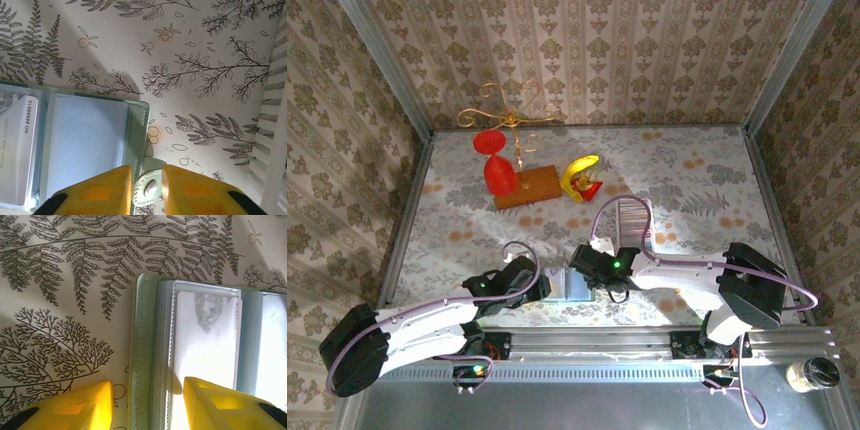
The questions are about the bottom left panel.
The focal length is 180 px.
finger-to-open sage-green folding wallet at (143,349) gap: 2 cm
